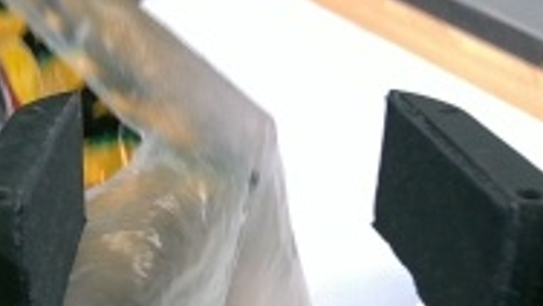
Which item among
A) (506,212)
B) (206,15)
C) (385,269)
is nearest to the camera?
(506,212)

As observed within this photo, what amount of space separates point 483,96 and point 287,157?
0.16m

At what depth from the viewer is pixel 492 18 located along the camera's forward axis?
5.163 feet

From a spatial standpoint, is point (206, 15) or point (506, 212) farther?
point (206, 15)

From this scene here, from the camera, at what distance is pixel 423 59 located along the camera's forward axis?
52.1cm

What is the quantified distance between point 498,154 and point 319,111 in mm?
371

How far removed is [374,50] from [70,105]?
438mm

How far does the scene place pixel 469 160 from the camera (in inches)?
3.34

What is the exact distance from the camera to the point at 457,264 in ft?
0.28

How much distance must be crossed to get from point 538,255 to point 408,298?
286 mm

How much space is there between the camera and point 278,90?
467 mm

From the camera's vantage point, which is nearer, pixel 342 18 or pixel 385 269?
pixel 385 269

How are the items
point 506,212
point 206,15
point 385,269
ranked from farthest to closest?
point 206,15 > point 385,269 > point 506,212

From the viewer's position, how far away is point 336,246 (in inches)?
14.66

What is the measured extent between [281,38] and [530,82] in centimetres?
19.2

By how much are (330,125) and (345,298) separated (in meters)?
0.14

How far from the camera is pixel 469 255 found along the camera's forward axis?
0.274ft

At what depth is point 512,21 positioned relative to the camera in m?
1.55

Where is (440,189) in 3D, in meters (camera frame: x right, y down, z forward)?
(0.022, 0.005, 0.090)

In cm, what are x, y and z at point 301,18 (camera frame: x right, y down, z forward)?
(2.5, -11.6, 54.0)

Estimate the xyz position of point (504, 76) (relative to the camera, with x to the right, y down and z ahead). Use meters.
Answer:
(0.178, -0.061, 0.514)

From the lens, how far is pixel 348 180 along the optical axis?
1.346 feet
